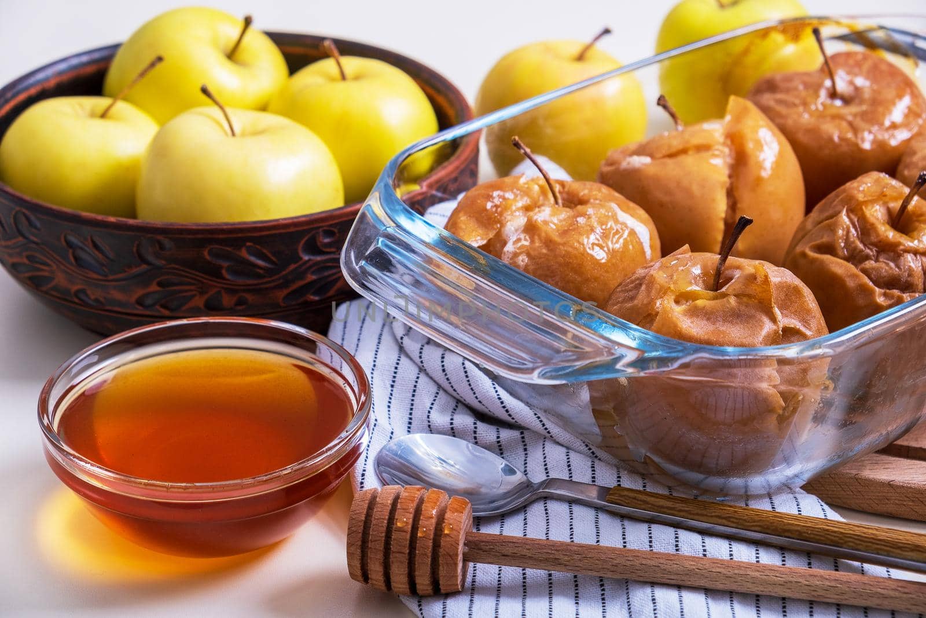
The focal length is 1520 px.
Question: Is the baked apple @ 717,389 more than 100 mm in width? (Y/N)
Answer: N

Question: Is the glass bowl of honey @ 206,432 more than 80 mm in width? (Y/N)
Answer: Y

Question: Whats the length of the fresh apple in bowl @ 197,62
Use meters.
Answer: 0.074 m

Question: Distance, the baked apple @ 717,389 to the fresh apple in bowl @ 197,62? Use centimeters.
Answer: 30.2 cm

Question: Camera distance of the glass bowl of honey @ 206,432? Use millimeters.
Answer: 497 mm

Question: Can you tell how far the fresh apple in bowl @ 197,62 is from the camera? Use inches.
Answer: 25.3 in

